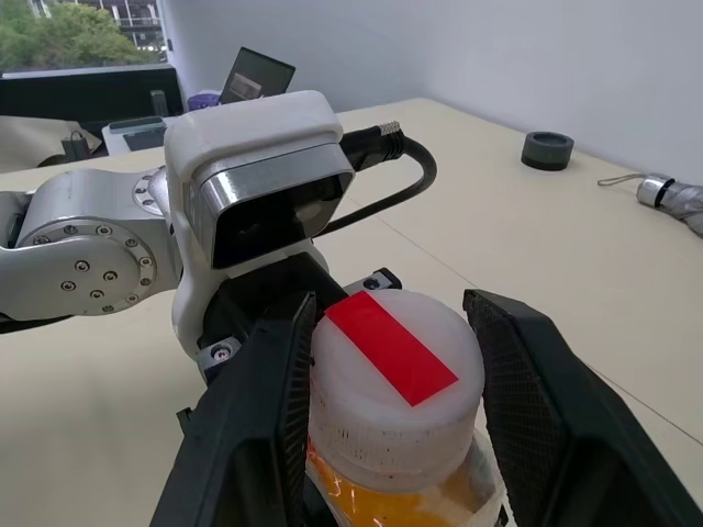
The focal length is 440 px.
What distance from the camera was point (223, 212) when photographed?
104 millimetres

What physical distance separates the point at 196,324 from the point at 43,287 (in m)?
0.072

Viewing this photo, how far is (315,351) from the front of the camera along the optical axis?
9.5cm

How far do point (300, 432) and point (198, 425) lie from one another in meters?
0.021

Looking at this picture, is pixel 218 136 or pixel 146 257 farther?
pixel 146 257

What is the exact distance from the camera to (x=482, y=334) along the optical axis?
100 millimetres

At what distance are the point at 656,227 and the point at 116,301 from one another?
0.526m

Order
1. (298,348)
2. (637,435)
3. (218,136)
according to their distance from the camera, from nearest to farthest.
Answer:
(637,435)
(298,348)
(218,136)

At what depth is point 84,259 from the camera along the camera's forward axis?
179 mm

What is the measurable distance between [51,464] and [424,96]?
0.834m

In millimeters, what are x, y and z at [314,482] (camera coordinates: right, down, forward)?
(-7, 53, 105)

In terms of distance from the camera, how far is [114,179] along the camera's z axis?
20.4cm

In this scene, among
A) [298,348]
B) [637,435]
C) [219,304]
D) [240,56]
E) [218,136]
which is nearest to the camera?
[637,435]

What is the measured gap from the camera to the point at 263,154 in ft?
0.361

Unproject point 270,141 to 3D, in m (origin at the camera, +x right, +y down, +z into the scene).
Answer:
(-0.019, -0.032, 0.111)

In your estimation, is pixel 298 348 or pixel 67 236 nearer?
pixel 298 348

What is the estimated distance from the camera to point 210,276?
0.495ft

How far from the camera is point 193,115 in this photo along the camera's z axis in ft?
0.358

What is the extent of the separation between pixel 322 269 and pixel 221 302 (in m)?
0.038

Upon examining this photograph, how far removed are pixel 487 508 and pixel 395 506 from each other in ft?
0.073

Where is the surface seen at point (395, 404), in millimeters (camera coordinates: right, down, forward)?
(10, 27, 82)

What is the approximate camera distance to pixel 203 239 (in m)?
0.122

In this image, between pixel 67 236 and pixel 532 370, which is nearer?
pixel 532 370
